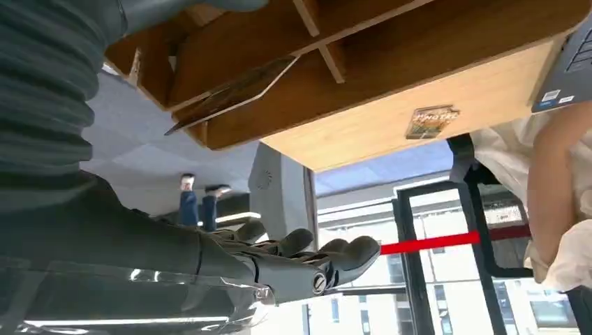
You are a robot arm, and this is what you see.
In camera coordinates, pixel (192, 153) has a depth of 2.3 m.
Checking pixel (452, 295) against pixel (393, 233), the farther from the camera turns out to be pixel (393, 233).
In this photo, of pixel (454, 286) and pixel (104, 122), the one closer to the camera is pixel (104, 122).
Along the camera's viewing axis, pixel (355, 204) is 3.3 m out.
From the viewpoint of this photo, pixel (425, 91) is 0.4 m away.
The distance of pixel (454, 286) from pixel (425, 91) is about 3.3 m.
